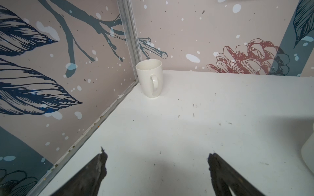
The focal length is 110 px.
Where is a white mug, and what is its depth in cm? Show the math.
Pixel: (149, 81)
Edge pixels: (138, 79), (162, 77)
Size in pixels = √((162 − 138)² + (79 − 77)²) = 24 px
Real size ≈ 7.4 cm
Distance from the camera = focal length × real size / size in pixels = 110 × 7.4 / 24 = 33.9 cm
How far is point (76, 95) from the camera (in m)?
0.322
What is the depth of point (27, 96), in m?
0.230
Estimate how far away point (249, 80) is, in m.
0.388
